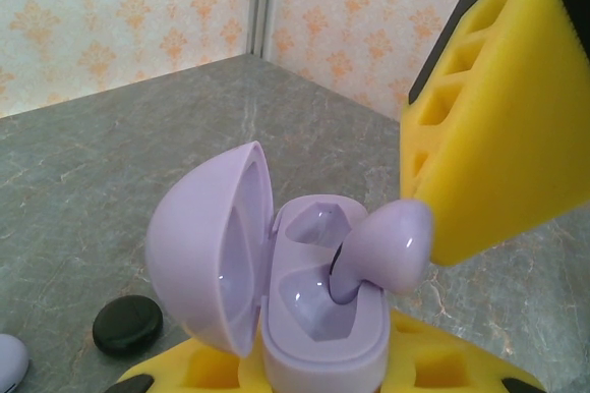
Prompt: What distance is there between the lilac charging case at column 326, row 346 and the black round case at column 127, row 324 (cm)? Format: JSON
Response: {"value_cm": 29.5}

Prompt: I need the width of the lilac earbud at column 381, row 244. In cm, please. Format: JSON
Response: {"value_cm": 1.5}

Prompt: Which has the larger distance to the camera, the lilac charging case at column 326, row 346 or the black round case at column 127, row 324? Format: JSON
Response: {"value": "black round case"}

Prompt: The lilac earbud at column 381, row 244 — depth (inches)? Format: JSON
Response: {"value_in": 2.4}

